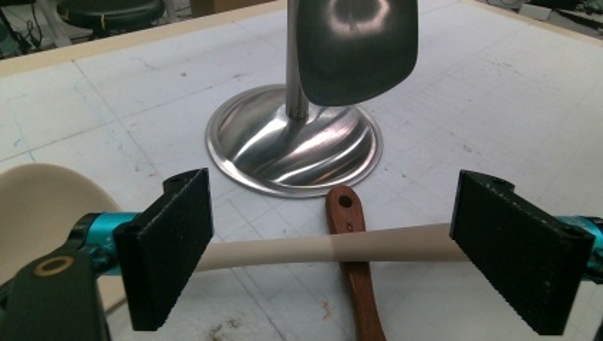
From the spot at pixel (196,313) to the spatula blade near (356,46) it is 17.7 centimeters.
The spot at pixel (312,26) lies at a distance from the spot at pixel (431,84) of about 20.3 centimeters.
For the spatula blade near (356,46) versus the spot at pixel (196,313), closer to the camera is the spot at pixel (196,313).
The camera's distance to the spot at pixel (39,188) comes out to 15.9 centimeters.
